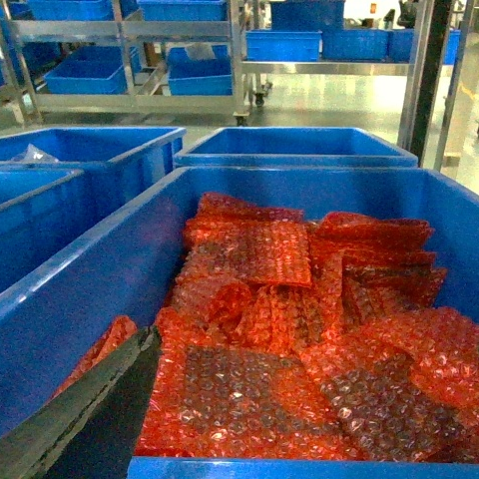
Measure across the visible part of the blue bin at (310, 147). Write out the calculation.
True size ≈ 35.7 cm
Edge pixels: (192, 147), (397, 147)
Apparent size = 397 − 192 = 205 px
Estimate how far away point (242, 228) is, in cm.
48.5
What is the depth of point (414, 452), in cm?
20.9
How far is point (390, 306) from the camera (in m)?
0.41
